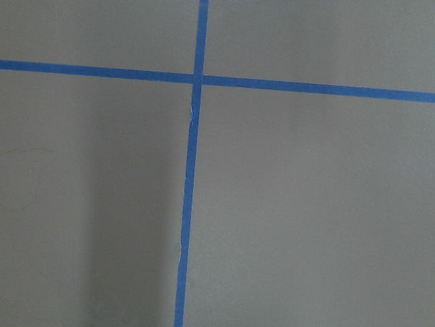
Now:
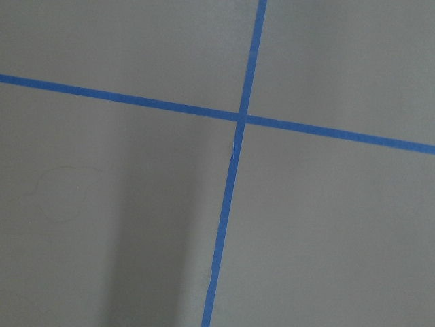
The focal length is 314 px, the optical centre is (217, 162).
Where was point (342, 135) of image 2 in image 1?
[308, 89]
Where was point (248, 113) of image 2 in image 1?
[204, 73]
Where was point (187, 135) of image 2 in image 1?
[141, 103]
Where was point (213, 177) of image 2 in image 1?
[172, 146]
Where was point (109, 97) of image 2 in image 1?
[50, 69]
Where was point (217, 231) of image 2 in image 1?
[183, 203]
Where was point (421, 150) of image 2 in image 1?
[392, 97]
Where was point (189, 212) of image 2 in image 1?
[152, 186]
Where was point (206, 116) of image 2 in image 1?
[158, 80]
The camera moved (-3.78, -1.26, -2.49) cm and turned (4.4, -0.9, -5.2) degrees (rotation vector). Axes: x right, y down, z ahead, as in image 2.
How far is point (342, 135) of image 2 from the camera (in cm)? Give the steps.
Match in image 1: (308, 89)
Lens distortion: small
Without the rotation = (308, 89) rotated by (-4.4, 0.9, 5.2) degrees = (317, 122)
Parallax in x = 317 - 342 = -25 px
Pixels from centre = 317 - 217 = 100 px
Depth = (focal length · move right - pixels from centre · move ahead) / parallax = (314 · (-3.78) - 100 · (-2.49)) / (-25) = (-1186.92 - (-249)) / (-25) = -937.92 / (-25) = 37.5 cm
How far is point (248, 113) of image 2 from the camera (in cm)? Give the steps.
Match in image 1: (204, 73)
Lens distortion: small
Without the rotation = (204, 73) rotated by (-4.4, 0.9, 5.2) degrees = (216, 98)
Parallax in x = 216 - 248 = -32 px
Pixels from centre = 216 - 217 = -1 px
Depth = (focal length · move right - pixels from centre · move ahead) / parallax = (314 · (-3.78) - (-1) · (-2.49)) / (-32) = (-1186.92 - 2.49) / (-32) = -1189.41 / (-32) = 37.2 cm
